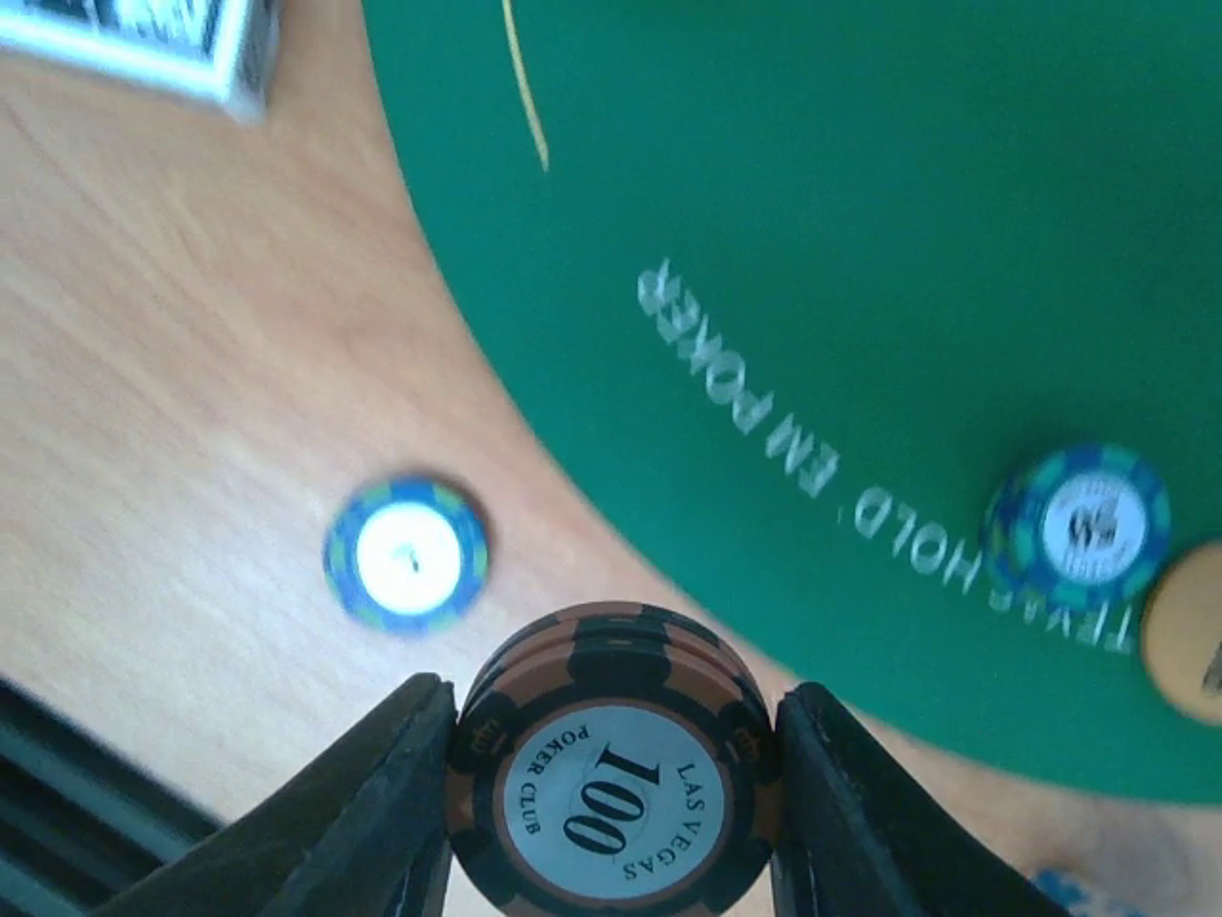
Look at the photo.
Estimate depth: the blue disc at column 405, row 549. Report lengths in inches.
7.4 inches
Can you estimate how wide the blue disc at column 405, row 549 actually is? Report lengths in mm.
41 millimeters
